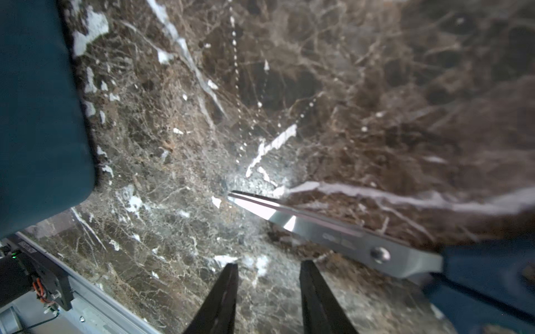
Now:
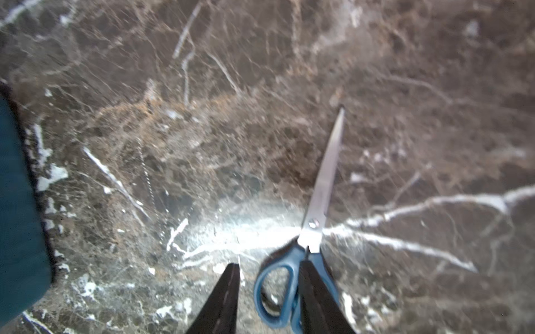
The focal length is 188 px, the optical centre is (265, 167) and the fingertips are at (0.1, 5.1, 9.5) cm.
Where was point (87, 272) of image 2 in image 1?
[132, 182]
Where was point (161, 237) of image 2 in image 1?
[239, 153]
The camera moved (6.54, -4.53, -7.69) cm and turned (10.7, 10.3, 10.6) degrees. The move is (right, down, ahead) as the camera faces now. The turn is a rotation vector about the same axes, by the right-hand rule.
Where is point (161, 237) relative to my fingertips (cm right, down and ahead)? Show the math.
In image 1: (239, 153)
Lens distortion: small
Without the rotation = (239, 153) rotated by (-10.7, -10.3, -10.6) degrees = (204, 197)
Disparity in x = 204 − 161 = 43 px
Pixels from centre = 204 − 265 = -61 px
Depth = (focal length × move right − pixels from centre × move ahead) ÷ disparity = (188 × 6.54 − (-61) × (-7.69)) ÷ 43 = (1229.52 − 469.09) ÷ 43 = 760.43 ÷ 43 = 17.7 cm
Right of the camera ≈ -9.8 cm
Down from the camera ≈ 6.2 cm
Offset = (right, down, depth) − fingertips = (-9.8, 6.2, 17.7) − (0.1, 5.1, 9.5) = (-9.9, 1.1, 8.2) cm
If I closed now, would that point be between the fingertips? no
